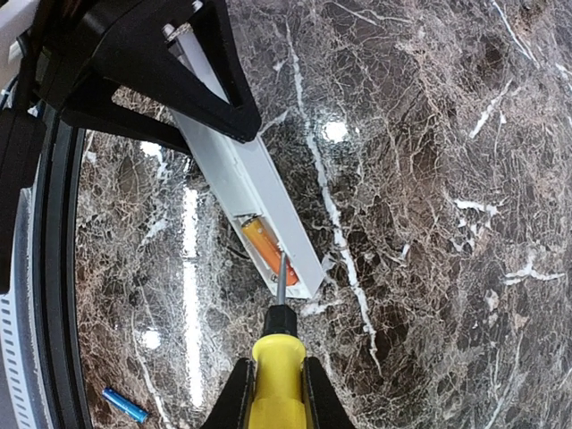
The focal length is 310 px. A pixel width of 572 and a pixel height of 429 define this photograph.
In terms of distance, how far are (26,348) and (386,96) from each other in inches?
15.53

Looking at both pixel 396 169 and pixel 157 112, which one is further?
pixel 157 112

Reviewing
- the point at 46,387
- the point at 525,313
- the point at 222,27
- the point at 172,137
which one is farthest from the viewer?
the point at 46,387

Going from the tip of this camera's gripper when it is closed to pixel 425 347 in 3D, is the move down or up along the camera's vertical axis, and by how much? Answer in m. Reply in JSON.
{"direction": "down", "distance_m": 0.040}

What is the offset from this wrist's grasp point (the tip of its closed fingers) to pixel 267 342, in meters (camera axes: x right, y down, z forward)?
(-0.004, -0.009, 0.005)

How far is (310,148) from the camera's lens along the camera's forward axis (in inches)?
8.18

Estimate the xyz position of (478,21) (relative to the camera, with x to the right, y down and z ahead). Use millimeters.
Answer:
(191, -184, 207)

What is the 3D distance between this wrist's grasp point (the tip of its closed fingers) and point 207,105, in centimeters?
9.8

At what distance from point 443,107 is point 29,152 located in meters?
0.25

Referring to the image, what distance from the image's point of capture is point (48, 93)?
0.10 meters

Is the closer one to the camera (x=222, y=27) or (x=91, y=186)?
(x=222, y=27)

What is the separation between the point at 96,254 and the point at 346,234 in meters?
0.19

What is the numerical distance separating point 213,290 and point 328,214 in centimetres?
9.4

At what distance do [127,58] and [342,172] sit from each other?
0.512 ft

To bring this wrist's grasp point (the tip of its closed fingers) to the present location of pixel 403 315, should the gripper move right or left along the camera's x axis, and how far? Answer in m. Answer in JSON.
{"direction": "right", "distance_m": 0.085}

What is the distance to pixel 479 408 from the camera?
0.17 metres

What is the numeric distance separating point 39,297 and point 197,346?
0.17 metres

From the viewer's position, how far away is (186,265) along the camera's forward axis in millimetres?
207

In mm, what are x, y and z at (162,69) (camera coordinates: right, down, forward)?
(-37, -47, 86)

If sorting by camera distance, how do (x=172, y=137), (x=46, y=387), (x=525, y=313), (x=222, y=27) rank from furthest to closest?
(x=46, y=387), (x=525, y=313), (x=172, y=137), (x=222, y=27)

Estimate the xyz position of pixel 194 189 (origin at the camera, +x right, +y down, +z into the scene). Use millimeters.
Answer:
(-59, -18, 212)

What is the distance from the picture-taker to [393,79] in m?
0.21

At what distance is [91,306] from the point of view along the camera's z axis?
211 millimetres

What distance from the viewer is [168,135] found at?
13.8 centimetres

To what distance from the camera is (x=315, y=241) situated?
0.20 m

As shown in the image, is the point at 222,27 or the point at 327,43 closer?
the point at 222,27

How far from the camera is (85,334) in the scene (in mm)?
208
